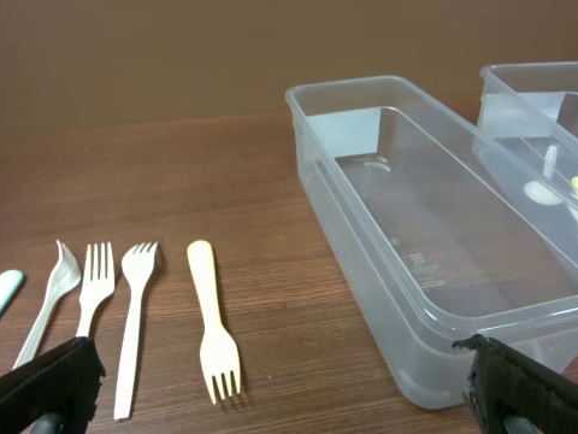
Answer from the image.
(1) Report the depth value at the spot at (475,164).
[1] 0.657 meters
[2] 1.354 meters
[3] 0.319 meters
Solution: [3]
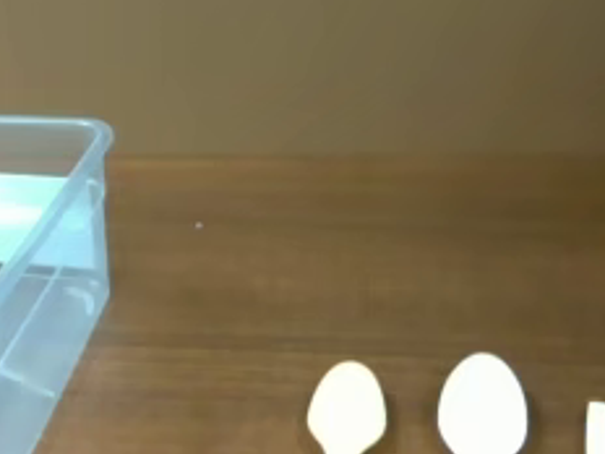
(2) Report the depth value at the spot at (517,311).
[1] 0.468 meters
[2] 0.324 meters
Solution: [1]
